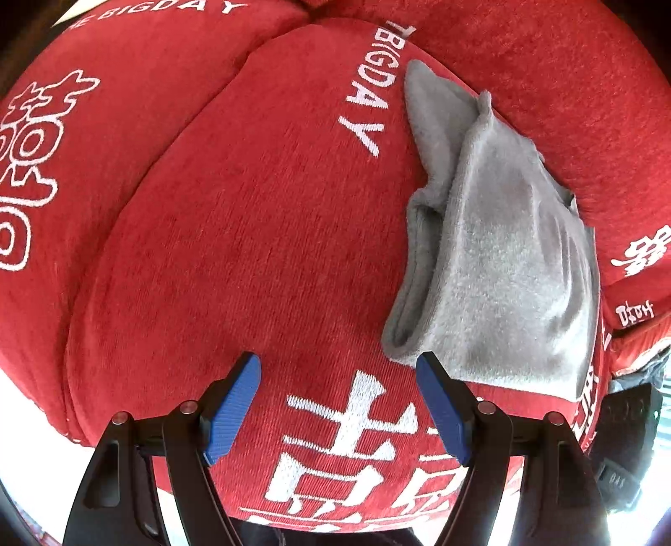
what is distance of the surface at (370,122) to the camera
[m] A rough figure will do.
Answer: 0.18 metres.
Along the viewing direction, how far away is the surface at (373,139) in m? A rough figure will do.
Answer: 0.17 metres.
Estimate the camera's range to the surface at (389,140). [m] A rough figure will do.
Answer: 0.18 metres.
